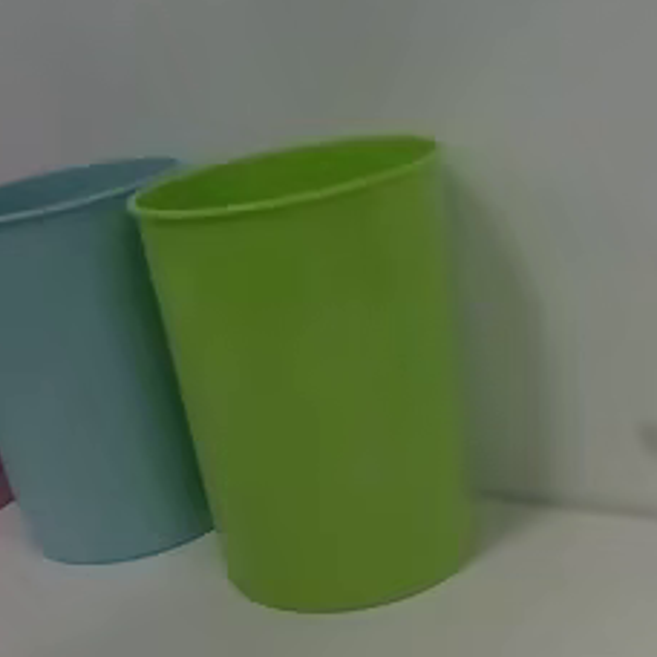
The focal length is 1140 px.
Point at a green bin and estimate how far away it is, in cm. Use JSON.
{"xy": [315, 335], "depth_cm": 51.9}
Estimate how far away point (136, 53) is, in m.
0.667
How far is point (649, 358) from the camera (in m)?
0.574
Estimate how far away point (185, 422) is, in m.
0.633
